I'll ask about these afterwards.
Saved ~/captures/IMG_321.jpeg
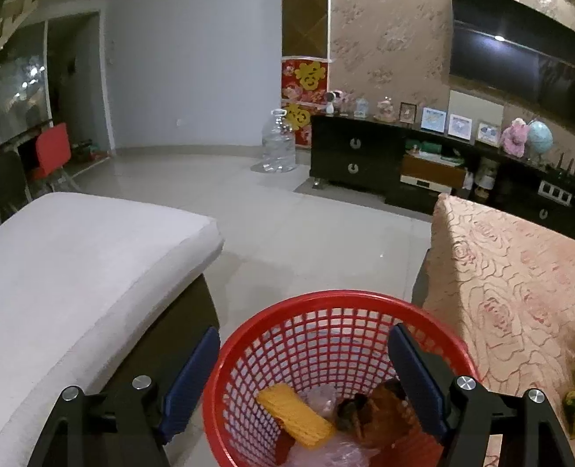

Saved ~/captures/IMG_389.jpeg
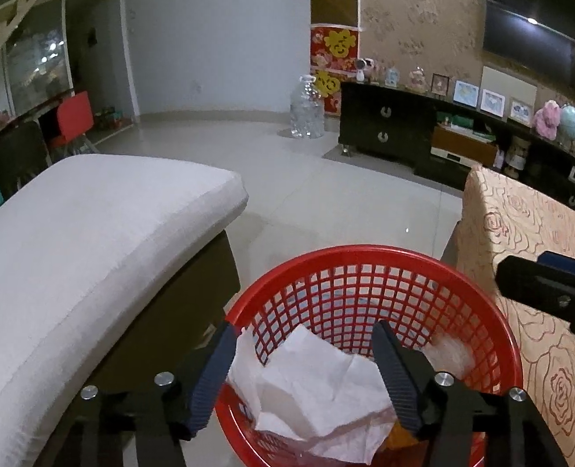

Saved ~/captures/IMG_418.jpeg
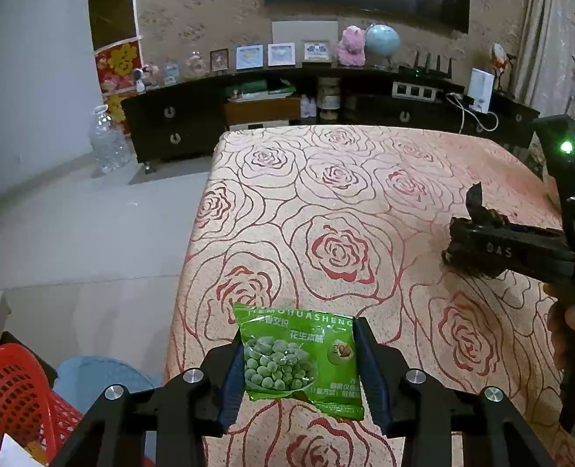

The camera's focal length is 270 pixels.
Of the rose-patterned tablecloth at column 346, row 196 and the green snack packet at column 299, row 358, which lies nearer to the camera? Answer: The green snack packet is closest.
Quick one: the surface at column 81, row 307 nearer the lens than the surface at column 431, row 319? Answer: No
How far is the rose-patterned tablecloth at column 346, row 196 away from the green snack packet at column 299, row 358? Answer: Around 255 mm, point to point.
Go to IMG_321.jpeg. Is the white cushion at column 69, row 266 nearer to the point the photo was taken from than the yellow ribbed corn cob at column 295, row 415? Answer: No
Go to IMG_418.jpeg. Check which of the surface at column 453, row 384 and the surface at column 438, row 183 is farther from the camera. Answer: That's the surface at column 438, row 183.
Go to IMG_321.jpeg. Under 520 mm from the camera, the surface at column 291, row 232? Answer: No
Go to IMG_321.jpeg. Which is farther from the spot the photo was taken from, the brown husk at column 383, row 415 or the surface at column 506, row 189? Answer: The more distant is the surface at column 506, row 189.
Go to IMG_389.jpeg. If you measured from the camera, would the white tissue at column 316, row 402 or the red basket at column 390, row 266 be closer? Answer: The white tissue sits closer.
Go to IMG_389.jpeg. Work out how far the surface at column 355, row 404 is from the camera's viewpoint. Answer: Maybe 167 mm.
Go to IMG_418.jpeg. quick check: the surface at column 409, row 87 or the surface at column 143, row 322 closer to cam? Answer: The surface at column 143, row 322 is nearer.
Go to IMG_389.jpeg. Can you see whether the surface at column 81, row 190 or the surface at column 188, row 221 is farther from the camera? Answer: the surface at column 81, row 190
